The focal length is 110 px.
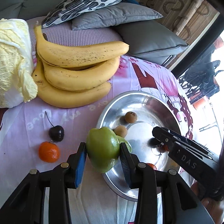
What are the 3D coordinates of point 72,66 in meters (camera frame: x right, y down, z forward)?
(-0.064, -0.076, 0.155)

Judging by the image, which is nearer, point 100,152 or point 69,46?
point 100,152

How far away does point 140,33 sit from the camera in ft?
1.164

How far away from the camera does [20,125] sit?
0.142m

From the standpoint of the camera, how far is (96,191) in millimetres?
146

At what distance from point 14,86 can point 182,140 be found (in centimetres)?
28.0

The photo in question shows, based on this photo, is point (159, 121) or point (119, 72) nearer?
point (159, 121)

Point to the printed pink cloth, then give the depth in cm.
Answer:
[16, 124], 13.8 cm

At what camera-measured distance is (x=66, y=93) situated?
0.581 ft

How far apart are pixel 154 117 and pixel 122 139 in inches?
5.45

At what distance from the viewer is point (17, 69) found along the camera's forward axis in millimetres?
82

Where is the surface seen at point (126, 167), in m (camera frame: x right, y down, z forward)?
(0.014, 0.048, 0.084)

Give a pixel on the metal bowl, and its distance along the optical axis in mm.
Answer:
(138,98), 243 mm

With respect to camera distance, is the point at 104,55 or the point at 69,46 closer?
the point at 69,46

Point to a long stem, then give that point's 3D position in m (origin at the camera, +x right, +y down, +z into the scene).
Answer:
(48, 118), at (-0.116, 0.011, 0.167)

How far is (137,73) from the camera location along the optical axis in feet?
1.074

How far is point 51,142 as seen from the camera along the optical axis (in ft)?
0.512

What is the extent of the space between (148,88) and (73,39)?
32.6 cm

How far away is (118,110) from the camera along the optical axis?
224 millimetres

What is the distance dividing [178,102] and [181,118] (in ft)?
0.234
